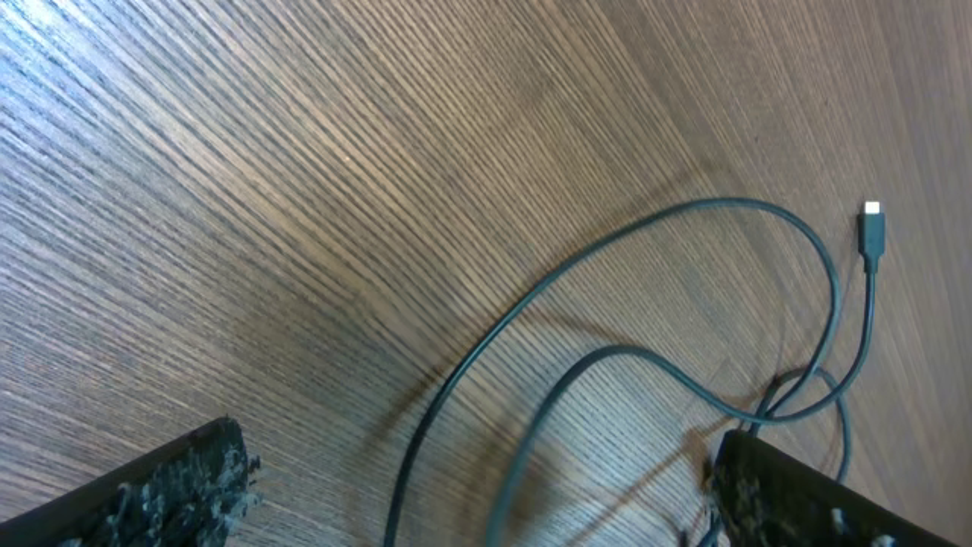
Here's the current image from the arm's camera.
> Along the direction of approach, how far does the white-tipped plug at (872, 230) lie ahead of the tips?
It's 8in.
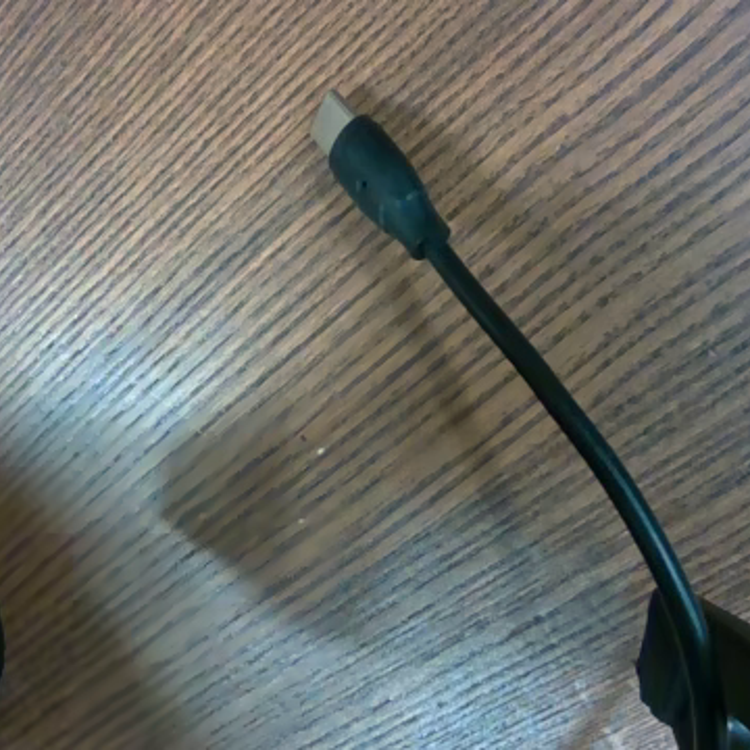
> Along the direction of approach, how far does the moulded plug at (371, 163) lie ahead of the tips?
It's 1in.
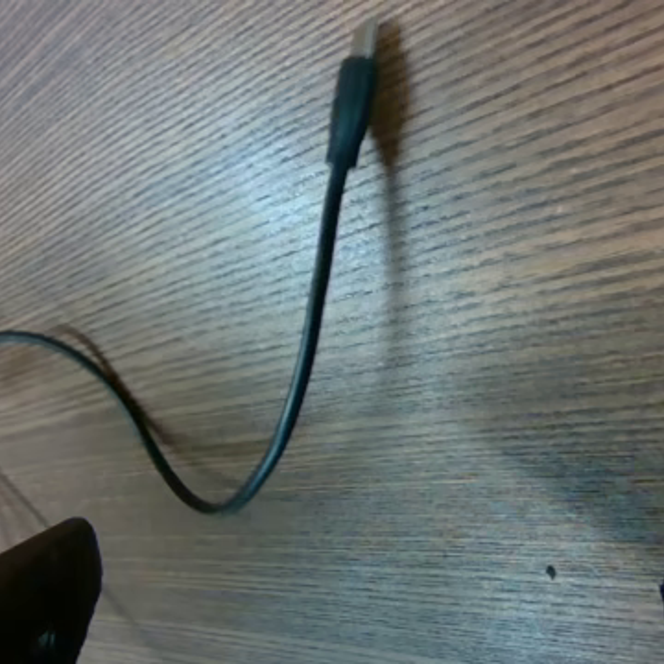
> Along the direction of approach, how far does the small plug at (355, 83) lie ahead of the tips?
It's 2in.
